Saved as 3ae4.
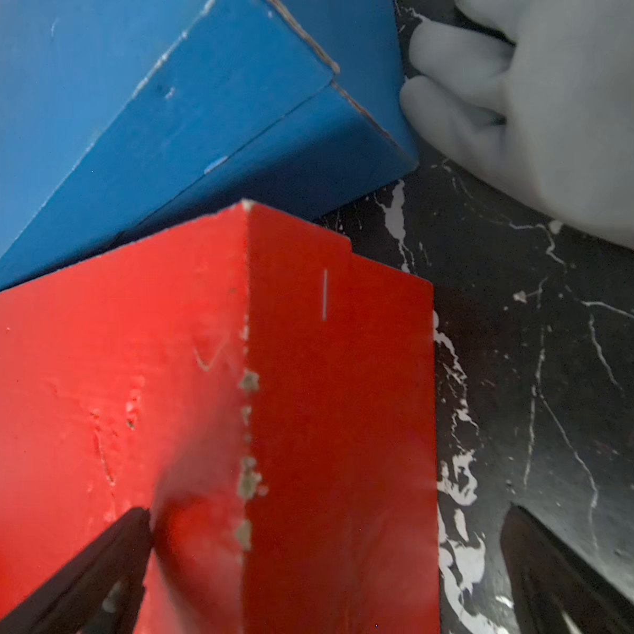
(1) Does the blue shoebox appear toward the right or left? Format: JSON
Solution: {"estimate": "left"}
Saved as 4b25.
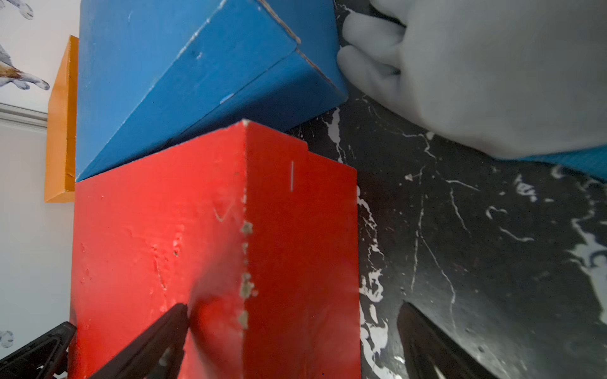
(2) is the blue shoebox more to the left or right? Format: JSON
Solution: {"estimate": "left"}
